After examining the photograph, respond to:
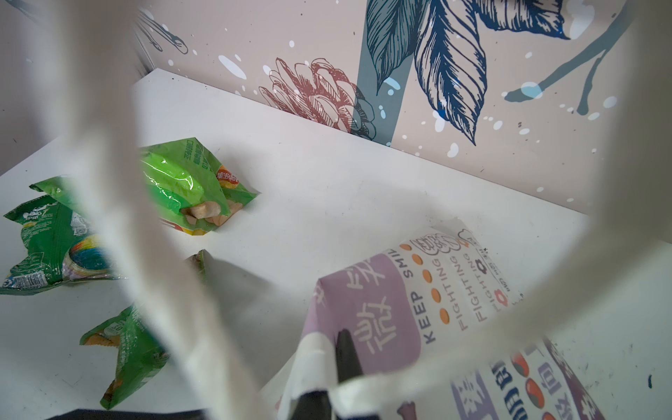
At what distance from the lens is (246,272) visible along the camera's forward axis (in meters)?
0.33

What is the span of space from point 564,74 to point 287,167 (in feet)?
1.35

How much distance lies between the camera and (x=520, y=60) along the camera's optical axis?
12.12 inches

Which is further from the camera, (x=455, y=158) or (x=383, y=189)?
(x=455, y=158)

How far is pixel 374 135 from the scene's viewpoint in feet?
1.57

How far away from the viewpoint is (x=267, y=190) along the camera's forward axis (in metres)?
0.40

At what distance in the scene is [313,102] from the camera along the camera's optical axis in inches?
19.08

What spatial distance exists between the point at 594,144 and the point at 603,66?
10.9 centimetres

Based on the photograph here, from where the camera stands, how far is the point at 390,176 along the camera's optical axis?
0.43 meters

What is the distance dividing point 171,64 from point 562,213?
864mm

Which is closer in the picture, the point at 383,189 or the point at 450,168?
the point at 383,189

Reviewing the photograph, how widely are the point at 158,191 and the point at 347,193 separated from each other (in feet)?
0.86

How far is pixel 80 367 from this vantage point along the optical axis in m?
0.27

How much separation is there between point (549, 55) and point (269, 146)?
43.2cm

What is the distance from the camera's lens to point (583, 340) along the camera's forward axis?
30.3cm

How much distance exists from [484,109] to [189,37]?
1.913 feet

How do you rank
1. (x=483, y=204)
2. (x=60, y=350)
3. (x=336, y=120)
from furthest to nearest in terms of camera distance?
(x=336, y=120) > (x=483, y=204) > (x=60, y=350)

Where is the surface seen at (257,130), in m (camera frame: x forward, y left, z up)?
(0.476, 0.158, 0.145)

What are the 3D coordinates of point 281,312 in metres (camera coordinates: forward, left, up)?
(0.308, 0.070, -0.129)

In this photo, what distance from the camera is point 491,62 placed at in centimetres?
32.3

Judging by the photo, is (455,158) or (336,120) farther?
(336,120)

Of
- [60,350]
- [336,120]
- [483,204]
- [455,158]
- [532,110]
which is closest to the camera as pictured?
[60,350]

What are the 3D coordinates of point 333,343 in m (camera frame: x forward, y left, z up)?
(0.083, 0.000, -0.045)
